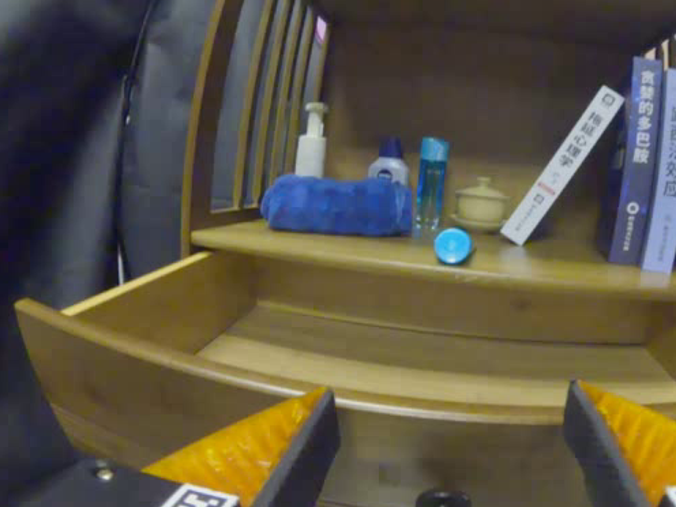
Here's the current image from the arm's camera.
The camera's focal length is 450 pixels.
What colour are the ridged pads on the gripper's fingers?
The ridged pads are orange.
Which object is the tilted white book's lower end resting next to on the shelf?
The small lidded pot
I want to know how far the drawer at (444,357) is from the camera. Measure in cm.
43.5 cm
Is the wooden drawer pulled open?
Yes, it is open.
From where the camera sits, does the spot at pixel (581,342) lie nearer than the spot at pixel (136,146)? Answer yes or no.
yes
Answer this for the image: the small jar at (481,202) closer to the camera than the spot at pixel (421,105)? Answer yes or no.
yes
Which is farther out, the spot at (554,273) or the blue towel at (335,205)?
the blue towel
